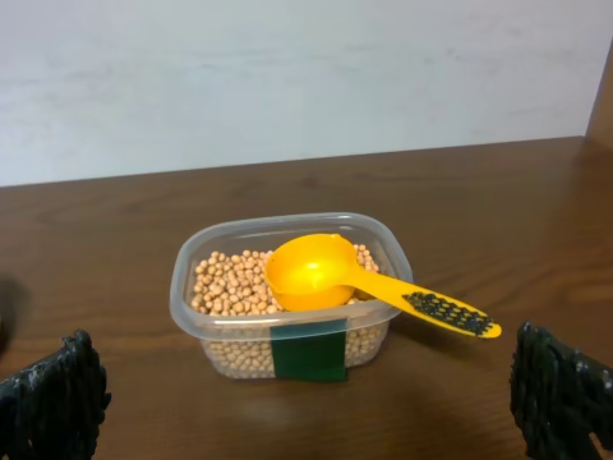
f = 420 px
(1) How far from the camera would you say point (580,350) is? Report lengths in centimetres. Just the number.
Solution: 30.2
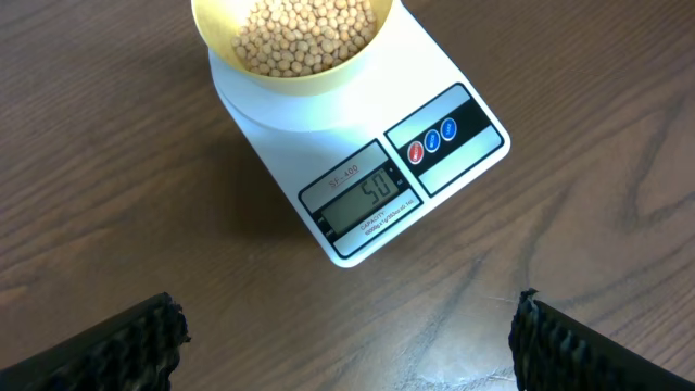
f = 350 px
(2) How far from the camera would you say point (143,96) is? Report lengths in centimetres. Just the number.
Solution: 28.4
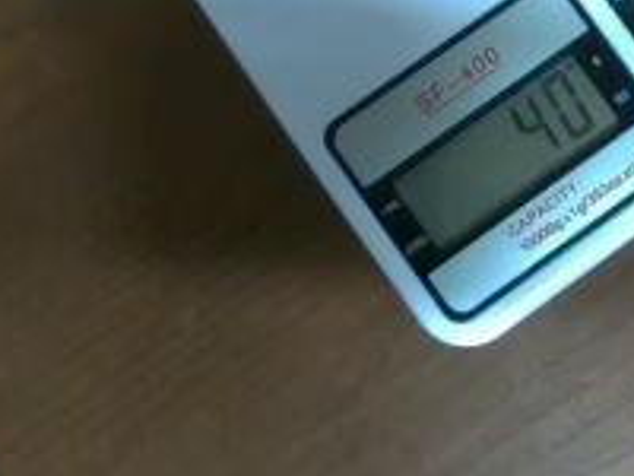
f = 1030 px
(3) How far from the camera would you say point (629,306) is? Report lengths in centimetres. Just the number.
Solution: 24.3
